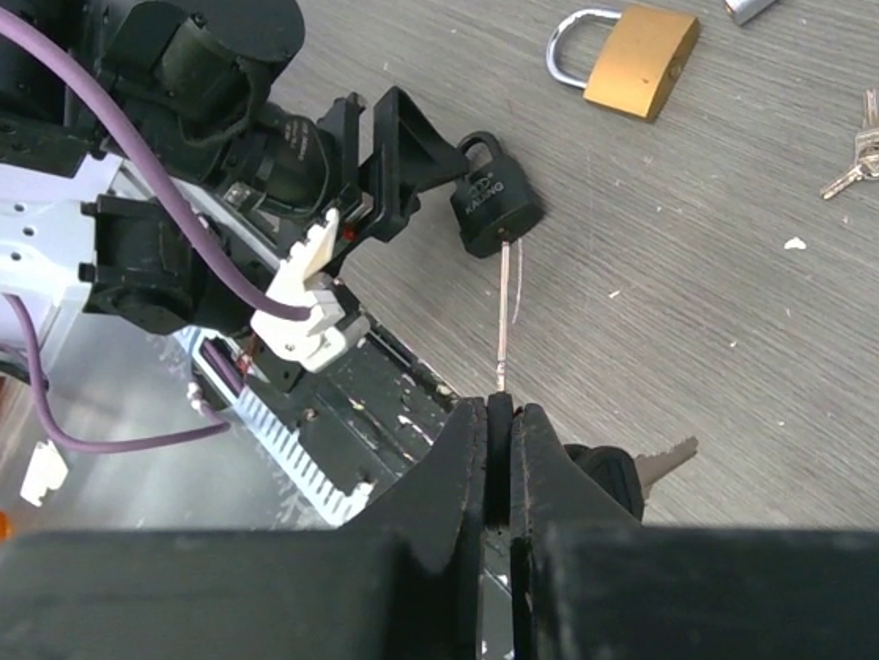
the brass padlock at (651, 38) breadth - 6.7 centimeters
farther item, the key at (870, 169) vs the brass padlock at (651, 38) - the brass padlock
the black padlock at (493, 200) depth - 44.3 centimeters
